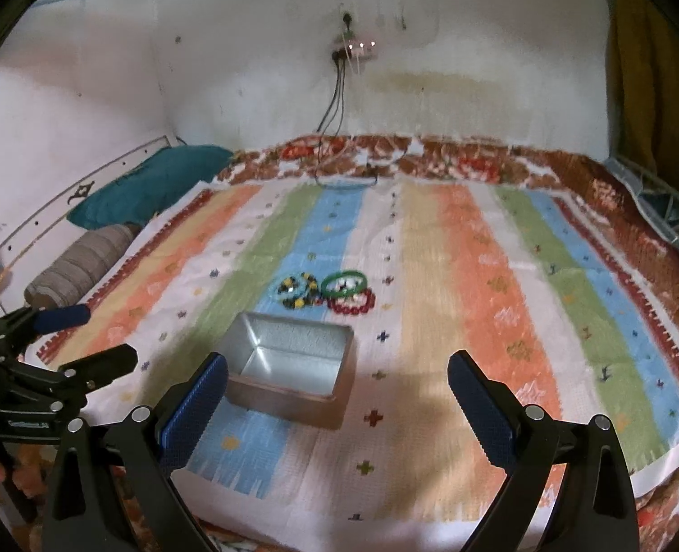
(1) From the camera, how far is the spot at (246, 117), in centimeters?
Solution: 103.1
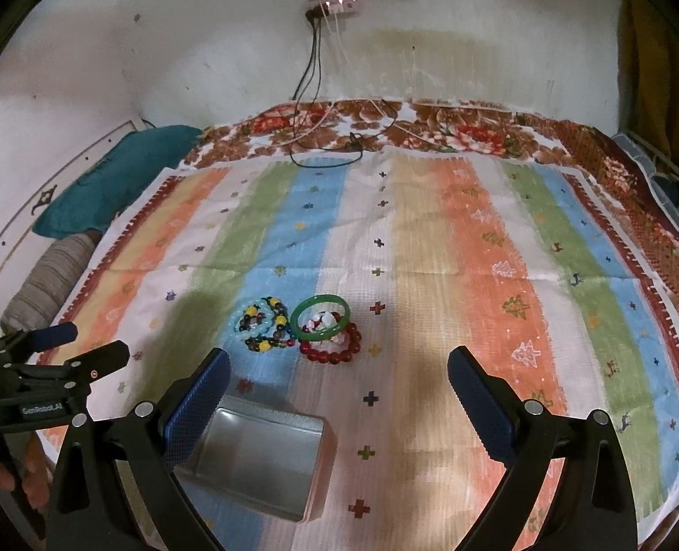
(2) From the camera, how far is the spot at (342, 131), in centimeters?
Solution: 74.2
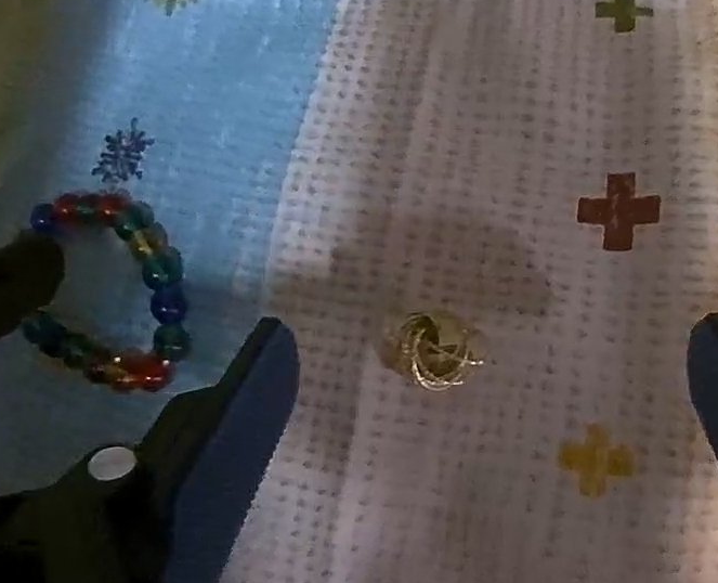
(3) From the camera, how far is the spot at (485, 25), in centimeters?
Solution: 16.6
